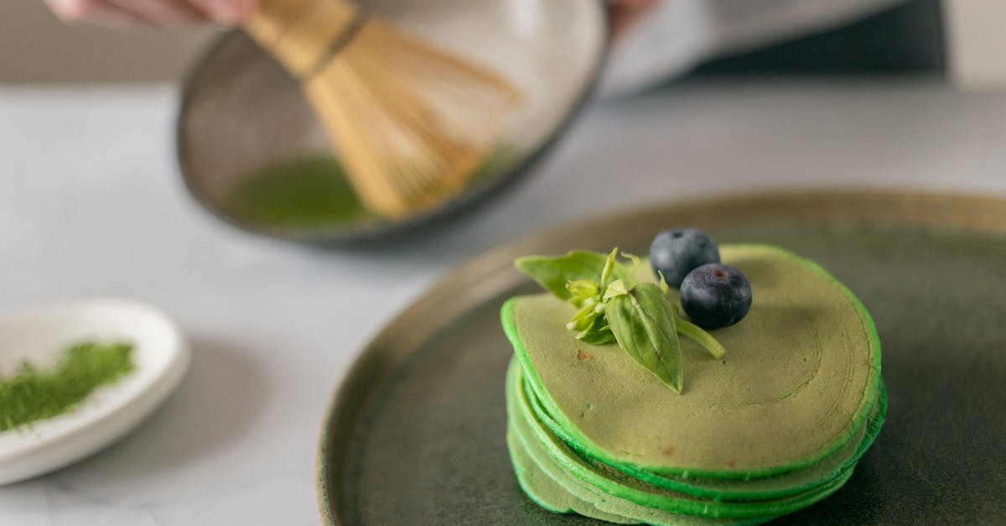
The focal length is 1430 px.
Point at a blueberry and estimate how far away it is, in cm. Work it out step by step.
Pixel: (681, 253)
Opposite edges: (650, 262), (715, 243)
Apparent span = √((715 - 650)² + (262 - 243)²) = 68 px
True span ≈ 1.7 cm
Depth = focal length · true span / apparent span = 1430 · 1.7 / 68 = 35.8 cm
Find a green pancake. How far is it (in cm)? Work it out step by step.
Pixel: (725, 399)
Opposite edges: (535, 393), (879, 366)
Apparent span = √((879 - 535)² + (393 - 366)²) = 345 px
True span ≈ 7.8 cm
Depth = focal length · true span / apparent span = 1430 · 7.8 / 345 = 32.3 cm
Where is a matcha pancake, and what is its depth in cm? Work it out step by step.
Pixel: (624, 486)
Opposite edges: (513, 445), (830, 492)
Apparent span = √((830 - 513)² + (492 - 445)²) = 320 px
True span ≈ 7.2 cm
Depth = focal length · true span / apparent span = 1430 · 7.2 / 320 = 32.2 cm
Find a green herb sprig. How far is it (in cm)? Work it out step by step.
Pixel: (619, 309)
Opposite edges: (528, 256), (719, 356)
Apparent span = √((719 - 528)² + (356 - 256)²) = 216 px
True span ≈ 5.0 cm
Depth = focal length · true span / apparent span = 1430 · 5.0 / 216 = 33.1 cm
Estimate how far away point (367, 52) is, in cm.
46.9
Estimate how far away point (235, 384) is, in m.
0.420
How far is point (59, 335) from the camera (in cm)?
42.3
